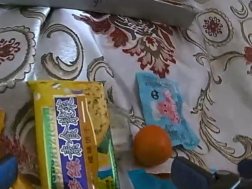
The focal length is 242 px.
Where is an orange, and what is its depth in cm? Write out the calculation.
Position in the image: (151, 145)
Opposite edges: (143, 127), (158, 165)
Span in pixels = sqrt((158 - 143)^2 + (165 - 127)^2) = 41 px
Actual span: about 3.5 cm
Distance from the camera = focal length * actual span / span in pixels = 242 * 3.5 / 41 = 20.7 cm
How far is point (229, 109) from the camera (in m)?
0.294
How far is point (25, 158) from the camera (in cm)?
15.9
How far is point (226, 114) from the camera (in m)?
0.288
